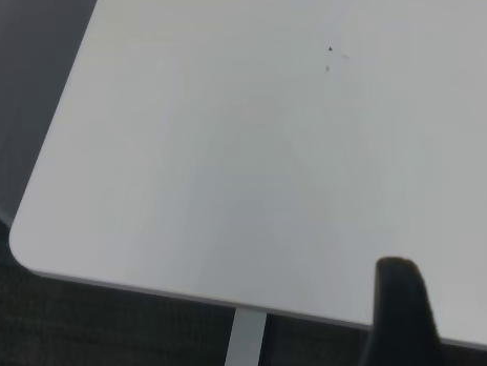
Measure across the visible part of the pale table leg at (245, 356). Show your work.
True size ≈ 5.8 cm
Endpoints: (227, 353), (258, 359)
Size in pixels = √((258 - 227)² + (359 - 353)²) = 32 px
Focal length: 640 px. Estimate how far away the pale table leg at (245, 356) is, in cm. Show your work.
Depth = focal length · true size / size in pixels = 640 · 5.8 / 32 = 116.0 cm
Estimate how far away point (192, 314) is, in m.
1.242
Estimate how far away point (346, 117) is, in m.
0.540
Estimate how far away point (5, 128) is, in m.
0.961
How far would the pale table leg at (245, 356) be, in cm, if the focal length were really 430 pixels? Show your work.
Depth = focal length · true size / size in pixels = 430 · 5.8 / 32 = 77.9 cm
